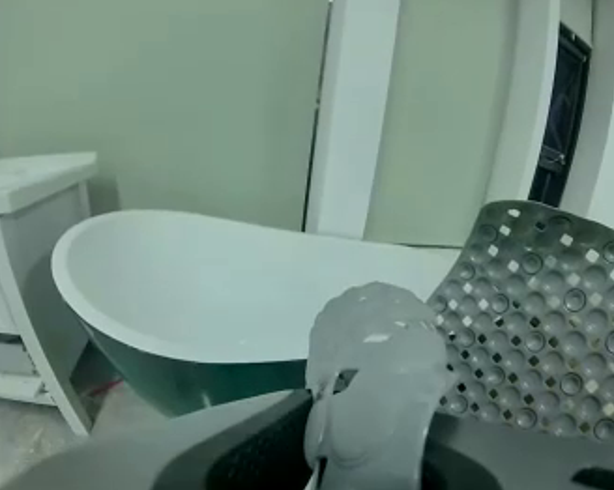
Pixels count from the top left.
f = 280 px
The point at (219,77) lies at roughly 37in from the camera.
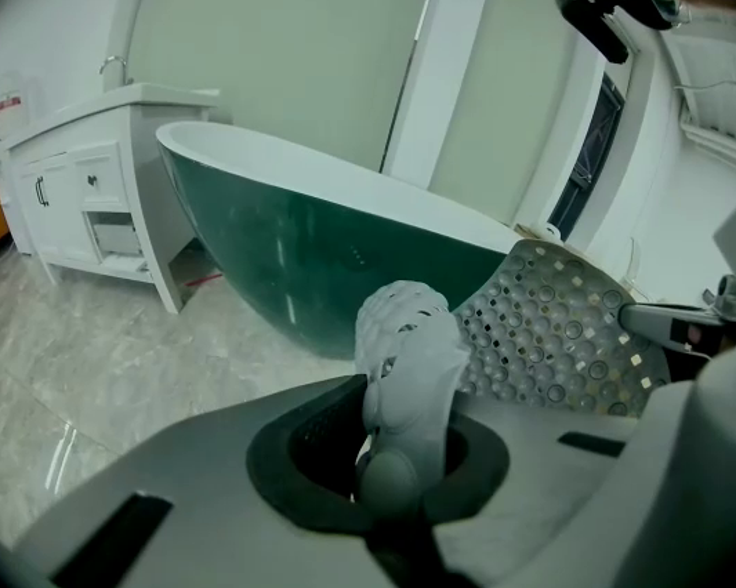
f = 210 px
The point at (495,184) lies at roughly 42in from the camera.
